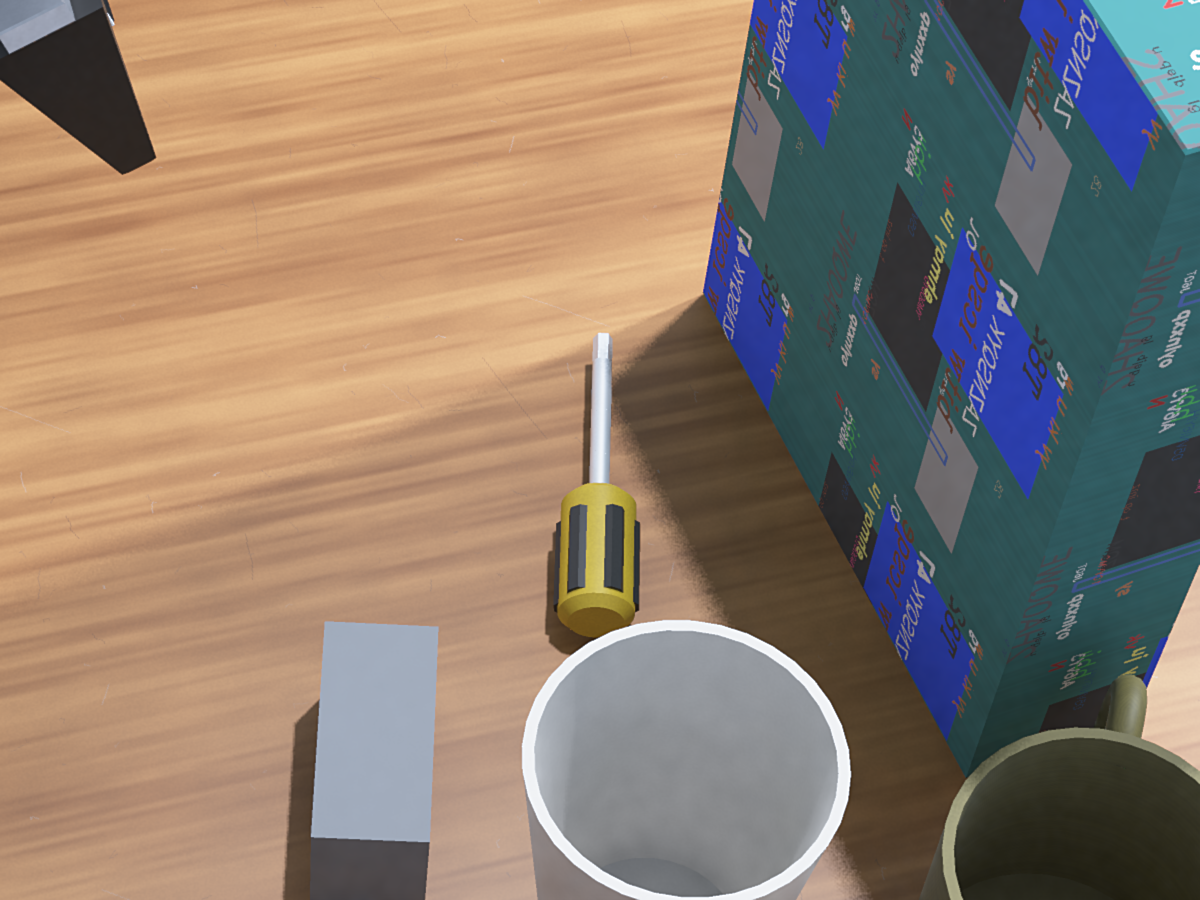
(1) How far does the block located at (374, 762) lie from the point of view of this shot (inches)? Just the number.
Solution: 35
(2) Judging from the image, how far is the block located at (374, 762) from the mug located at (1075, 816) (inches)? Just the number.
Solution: 8
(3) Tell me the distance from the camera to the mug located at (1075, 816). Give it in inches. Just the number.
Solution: 35
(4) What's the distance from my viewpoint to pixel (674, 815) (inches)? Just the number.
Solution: 35
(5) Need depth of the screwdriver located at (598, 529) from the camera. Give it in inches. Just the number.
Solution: 38
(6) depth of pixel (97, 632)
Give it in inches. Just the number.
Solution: 37
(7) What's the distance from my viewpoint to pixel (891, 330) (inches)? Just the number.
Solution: 35
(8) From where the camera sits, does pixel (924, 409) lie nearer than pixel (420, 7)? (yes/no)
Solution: yes
